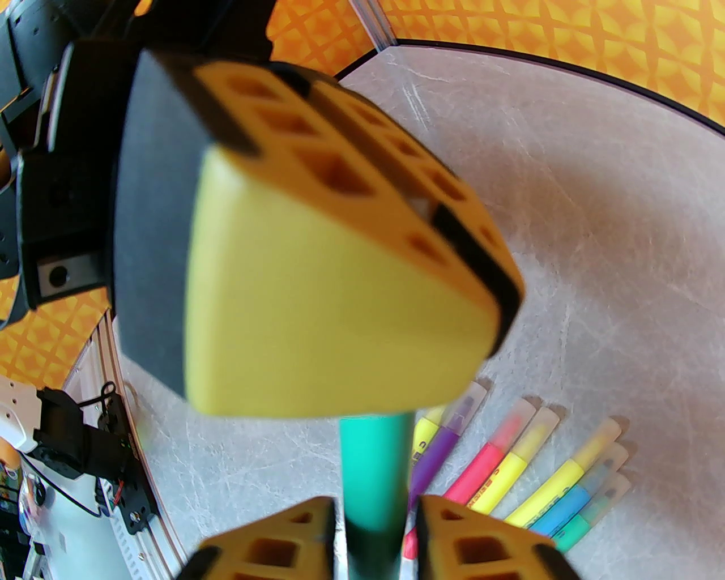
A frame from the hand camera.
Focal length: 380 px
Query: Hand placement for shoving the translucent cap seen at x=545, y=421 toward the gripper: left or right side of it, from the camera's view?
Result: right
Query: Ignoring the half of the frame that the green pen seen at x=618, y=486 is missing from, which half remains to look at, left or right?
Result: right
